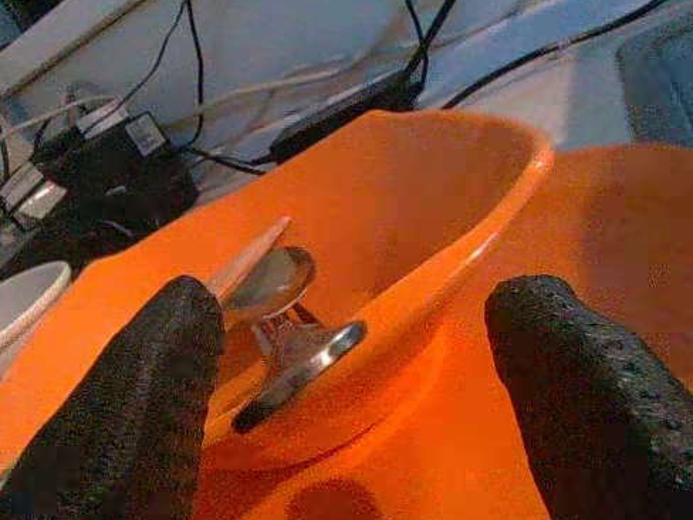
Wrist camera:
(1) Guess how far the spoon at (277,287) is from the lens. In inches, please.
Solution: ~8.9 inches
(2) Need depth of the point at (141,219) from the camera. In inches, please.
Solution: ~21.3 inches
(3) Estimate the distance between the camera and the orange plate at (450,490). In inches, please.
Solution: ~5.5 inches
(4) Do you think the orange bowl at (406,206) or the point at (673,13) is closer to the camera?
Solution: the orange bowl at (406,206)
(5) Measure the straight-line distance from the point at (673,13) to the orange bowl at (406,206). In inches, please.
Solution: ~11.4 inches
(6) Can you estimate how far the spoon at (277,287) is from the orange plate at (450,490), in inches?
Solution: ~4.3 inches
